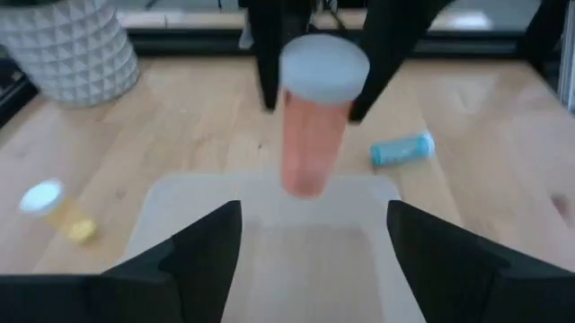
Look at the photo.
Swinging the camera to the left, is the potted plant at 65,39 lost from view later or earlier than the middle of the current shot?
later
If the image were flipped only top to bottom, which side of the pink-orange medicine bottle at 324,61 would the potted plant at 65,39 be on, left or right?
left
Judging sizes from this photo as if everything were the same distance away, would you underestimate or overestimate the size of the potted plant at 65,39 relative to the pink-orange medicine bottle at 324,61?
underestimate
